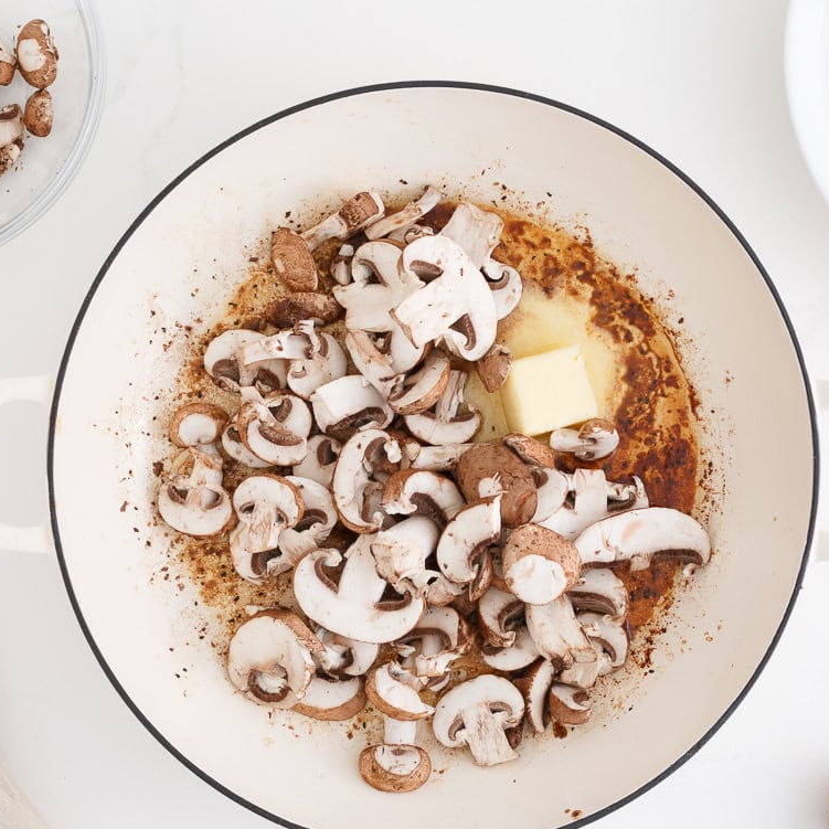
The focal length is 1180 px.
Q1. How far is the black rim of skillet at <162, 736> away from the pat of butter at <548, 391>? Roughly is fine. Spell it out.
A1. twenty centimetres

Q2. What's the range from the camera to the sliced mushroom at <645, 538>? Roughly is fine. Spell it out.
A2. forty-seven centimetres

Q3. How far do you reckon the sliced mushroom at <645, 538> is from the cream enameled skillet at <452, 162>? Roughly is fine. Spell it out.
A3. seventeen centimetres

Q4. Compute the depth of the pat of butter in camera coordinates. Roughly is fine. Spell it out.
A4. forty-seven centimetres

